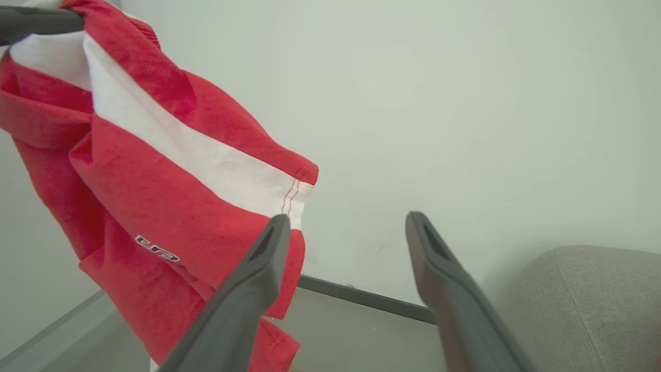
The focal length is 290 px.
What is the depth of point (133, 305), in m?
0.181
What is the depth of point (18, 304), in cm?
54.2
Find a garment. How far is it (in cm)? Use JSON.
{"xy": [164, 178], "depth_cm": 15.8}
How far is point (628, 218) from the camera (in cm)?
45.4
